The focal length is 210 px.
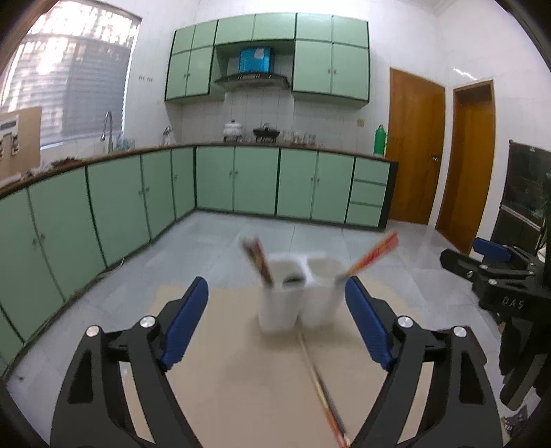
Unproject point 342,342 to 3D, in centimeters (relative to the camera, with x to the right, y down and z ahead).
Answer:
(11.6, 20.7, 32.3)

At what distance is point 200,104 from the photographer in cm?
236.7

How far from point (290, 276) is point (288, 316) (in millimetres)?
78

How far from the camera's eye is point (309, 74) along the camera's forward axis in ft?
5.554

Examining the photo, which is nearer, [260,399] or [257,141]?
[260,399]

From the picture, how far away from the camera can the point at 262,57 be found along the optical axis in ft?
5.913

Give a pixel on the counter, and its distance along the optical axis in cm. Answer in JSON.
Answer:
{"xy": [240, 379], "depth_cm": 25.0}

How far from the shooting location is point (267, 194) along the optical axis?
84.78 inches

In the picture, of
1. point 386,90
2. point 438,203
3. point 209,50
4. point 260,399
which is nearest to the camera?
point 260,399

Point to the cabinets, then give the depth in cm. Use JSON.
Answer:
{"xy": [255, 184], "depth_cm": 212.8}

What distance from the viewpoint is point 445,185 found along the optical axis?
2113mm

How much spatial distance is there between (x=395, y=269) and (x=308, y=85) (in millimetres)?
1859

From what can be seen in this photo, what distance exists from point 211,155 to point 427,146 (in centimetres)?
269.0

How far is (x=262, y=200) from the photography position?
2.185 meters

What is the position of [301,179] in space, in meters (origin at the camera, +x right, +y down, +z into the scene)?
(0.238, -0.453, 2.033)

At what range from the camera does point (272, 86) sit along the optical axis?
2.061 metres

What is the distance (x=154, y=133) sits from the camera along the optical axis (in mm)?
1982

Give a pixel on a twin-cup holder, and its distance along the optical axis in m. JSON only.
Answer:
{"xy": [297, 303], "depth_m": 0.312}

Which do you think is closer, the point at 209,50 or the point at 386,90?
the point at 209,50

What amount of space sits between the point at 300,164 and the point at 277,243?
80.6 cm
